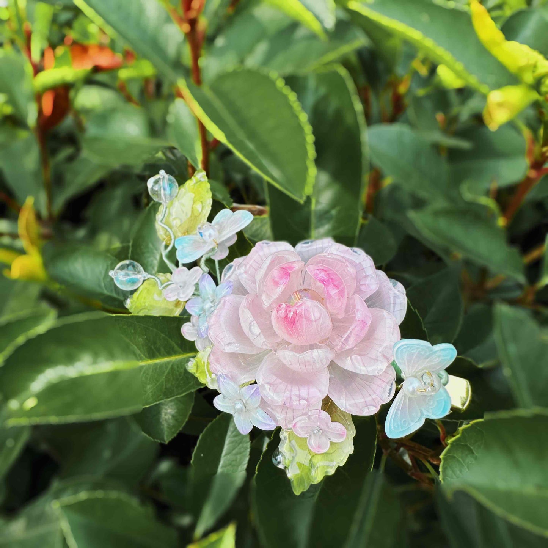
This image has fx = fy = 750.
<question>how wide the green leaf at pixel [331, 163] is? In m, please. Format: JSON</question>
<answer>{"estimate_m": 0.023}</answer>
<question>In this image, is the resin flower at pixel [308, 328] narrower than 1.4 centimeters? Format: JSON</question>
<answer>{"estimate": false}</answer>
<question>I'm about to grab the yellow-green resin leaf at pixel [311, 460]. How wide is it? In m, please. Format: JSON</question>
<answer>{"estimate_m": 0.013}</answer>
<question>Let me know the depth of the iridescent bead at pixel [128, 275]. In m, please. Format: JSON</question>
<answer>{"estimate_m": 0.157}</answer>
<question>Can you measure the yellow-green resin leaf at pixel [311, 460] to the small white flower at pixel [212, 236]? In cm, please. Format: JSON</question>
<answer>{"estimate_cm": 4.8}</answer>
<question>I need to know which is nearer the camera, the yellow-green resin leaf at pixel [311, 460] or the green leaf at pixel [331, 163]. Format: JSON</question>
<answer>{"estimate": "yellow-green resin leaf"}</answer>
